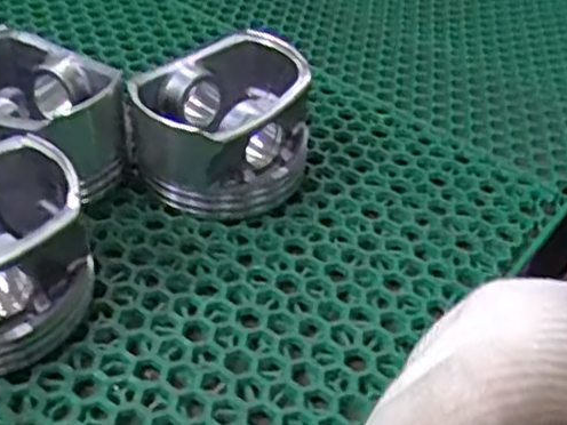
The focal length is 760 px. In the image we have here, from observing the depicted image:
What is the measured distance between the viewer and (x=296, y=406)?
25.7 cm

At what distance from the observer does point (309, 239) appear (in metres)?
0.320

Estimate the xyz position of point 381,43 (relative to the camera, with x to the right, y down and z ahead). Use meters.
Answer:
(0.059, -0.102, 0.454)

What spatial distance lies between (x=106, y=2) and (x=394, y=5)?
186 millimetres

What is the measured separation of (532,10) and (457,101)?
0.163 metres

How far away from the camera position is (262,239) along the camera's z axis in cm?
31.8

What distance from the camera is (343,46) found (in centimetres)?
44.9

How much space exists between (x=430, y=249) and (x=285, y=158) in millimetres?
73

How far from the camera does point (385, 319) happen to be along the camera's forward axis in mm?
290

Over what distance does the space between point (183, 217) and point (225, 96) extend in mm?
71

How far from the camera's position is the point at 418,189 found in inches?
13.75

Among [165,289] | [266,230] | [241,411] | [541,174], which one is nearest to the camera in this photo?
[241,411]

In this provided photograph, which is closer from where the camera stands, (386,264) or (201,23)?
(386,264)

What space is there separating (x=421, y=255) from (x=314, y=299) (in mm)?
54

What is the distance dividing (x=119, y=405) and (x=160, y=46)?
0.231 meters

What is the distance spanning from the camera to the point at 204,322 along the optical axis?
28.1 cm

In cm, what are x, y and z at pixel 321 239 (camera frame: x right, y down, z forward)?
(1.6, 1.1, 32.0)

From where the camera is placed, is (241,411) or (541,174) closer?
(241,411)

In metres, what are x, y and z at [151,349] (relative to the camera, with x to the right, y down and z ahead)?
(-0.048, 0.049, 0.273)

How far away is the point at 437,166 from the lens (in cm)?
36.3

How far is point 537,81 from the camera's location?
44.0 cm

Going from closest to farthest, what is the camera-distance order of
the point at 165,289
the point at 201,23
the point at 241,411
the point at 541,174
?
the point at 241,411 < the point at 165,289 < the point at 541,174 < the point at 201,23

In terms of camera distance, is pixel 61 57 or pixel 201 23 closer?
pixel 61 57
